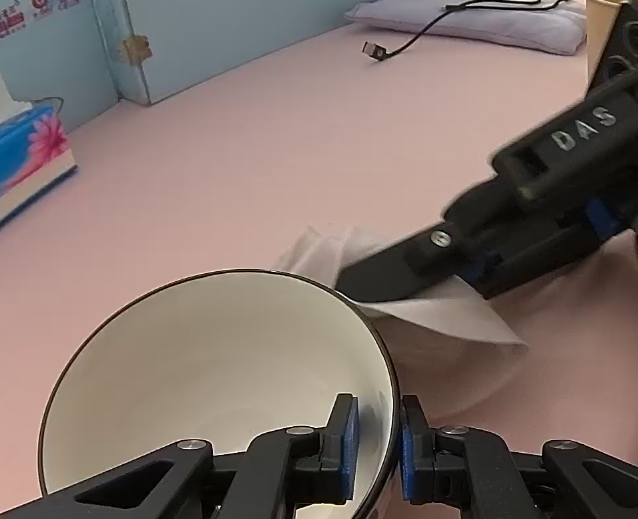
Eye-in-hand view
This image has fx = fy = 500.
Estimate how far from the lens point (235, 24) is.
0.475 metres
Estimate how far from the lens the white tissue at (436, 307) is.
0.153 metres
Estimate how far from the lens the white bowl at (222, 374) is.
0.168 metres
